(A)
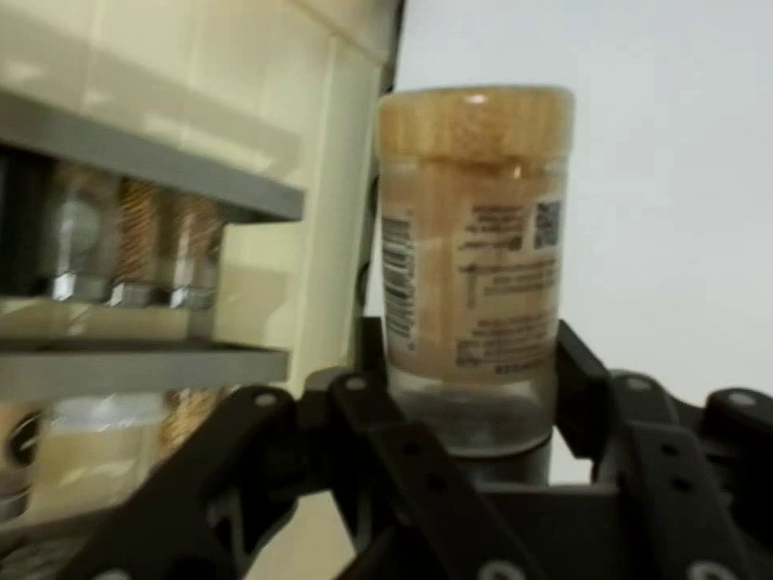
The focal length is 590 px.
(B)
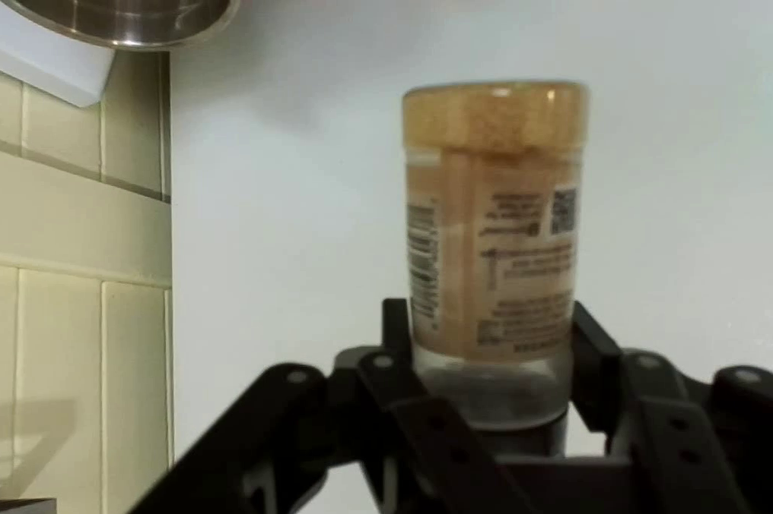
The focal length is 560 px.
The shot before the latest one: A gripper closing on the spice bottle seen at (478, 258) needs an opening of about 1.6 inches.
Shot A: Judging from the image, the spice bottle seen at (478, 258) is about 3.2 inches long.
